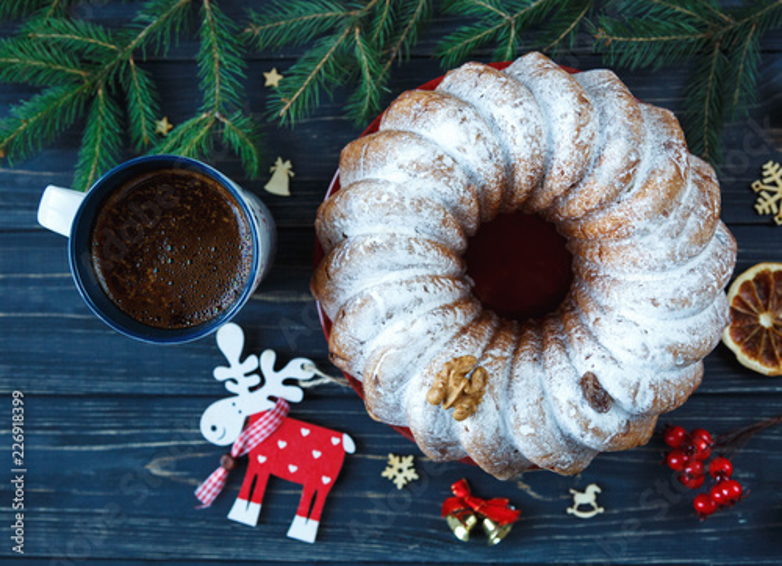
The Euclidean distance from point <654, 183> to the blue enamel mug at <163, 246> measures 9.5 in.
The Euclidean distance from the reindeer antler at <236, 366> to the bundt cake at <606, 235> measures 8.7 in.
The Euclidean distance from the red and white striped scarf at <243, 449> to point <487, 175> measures 8.5 in.
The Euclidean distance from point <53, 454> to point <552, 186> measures 12.8 in.
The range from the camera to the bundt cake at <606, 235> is 18.2 in.
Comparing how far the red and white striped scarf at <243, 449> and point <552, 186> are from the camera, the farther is the red and white striped scarf at <243, 449>.
